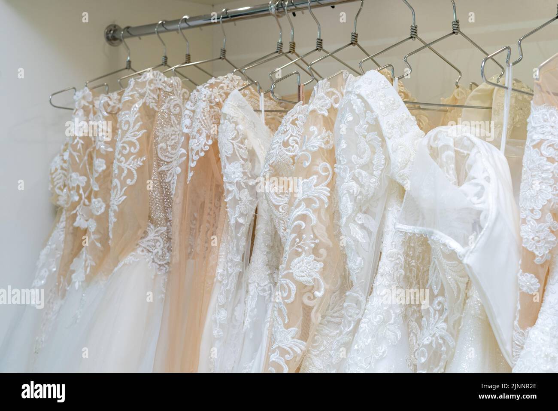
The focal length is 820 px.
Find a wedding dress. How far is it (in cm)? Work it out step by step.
Location: (372, 223)
Opposite edges: (370, 371), (374, 73)
Size in the image = √((374 − 370)² + (371 − 73)²) = 298 px
Physical size ≈ 55.3 cm
Distance from the camera = focal length × physical size ÷ size in the image = 820 × 55.3 ÷ 298 = 152.2 cm
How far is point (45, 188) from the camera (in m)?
2.14
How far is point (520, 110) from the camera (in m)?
1.73
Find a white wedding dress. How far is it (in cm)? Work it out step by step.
Location: (140, 275)
Opposite edges: (93, 369), (167, 78)
Size in the image = √((167 − 93)² + (369 − 78)²) = 300 px
Physical size ≈ 67.9 cm
Distance from the camera = focal length × physical size ÷ size in the image = 820 × 67.9 ÷ 300 = 185.6 cm
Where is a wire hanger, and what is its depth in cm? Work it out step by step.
Location: (221, 53)
Opposite edges: (175, 72), (228, 14)
Size in the image = √((228 − 175)² + (72 − 14)²) = 79 px
Physical size ≈ 18.9 cm
Distance from the camera = focal length × physical size ÷ size in the image = 820 × 18.9 ÷ 79 = 196.2 cm
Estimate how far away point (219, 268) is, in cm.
173.2
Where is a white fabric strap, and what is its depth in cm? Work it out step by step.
Location: (507, 105)
Opposite edges: (502, 152), (510, 62)
Size in the image = √((510 − 502)² + (152 − 62)²) = 90 px
Physical size ≈ 16.7 cm
Distance from the camera = focal length × physical size ÷ size in the image = 820 × 16.7 ÷ 90 = 152.2 cm
